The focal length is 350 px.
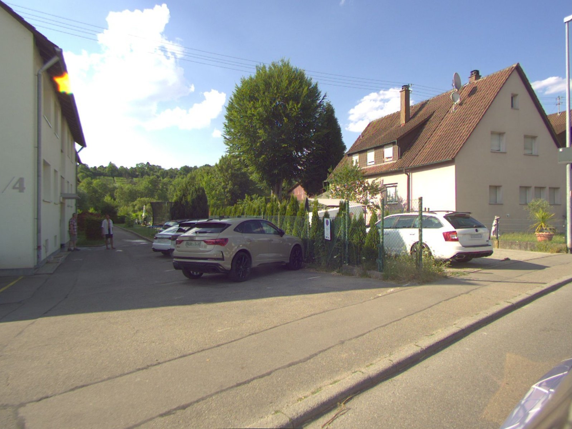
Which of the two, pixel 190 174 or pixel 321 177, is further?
pixel 190 174

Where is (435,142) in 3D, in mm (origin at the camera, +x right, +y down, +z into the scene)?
(8791, -4088, 21708)

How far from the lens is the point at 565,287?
7642 millimetres

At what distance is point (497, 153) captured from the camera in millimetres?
20384

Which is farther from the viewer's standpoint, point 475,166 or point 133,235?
point 133,235

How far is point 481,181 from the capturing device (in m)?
19.9

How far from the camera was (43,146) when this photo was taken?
1119 centimetres

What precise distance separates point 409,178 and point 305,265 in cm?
1353

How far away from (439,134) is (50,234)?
68.9 ft

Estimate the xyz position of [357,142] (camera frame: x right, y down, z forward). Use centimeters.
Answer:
(628, -619, 3212)

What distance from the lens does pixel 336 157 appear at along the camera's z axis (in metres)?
43.3

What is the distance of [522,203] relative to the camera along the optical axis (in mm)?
21079

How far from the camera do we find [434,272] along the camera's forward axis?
793 cm

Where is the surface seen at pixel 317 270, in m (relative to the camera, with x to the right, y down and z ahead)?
(0.89, 1.57, 10.41)

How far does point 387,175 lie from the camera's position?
80.0 feet

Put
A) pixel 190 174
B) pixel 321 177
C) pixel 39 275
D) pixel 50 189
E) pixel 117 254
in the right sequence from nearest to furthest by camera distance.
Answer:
1. pixel 39 275
2. pixel 50 189
3. pixel 117 254
4. pixel 321 177
5. pixel 190 174

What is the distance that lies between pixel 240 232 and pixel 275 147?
30.5 meters

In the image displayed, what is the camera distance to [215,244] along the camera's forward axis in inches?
319

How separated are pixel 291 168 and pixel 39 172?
2885cm

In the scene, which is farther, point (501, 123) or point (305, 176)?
point (305, 176)

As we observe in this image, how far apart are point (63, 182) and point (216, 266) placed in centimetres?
1367

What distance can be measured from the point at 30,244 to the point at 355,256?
29.7 ft

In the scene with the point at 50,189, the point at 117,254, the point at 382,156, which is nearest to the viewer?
the point at 50,189
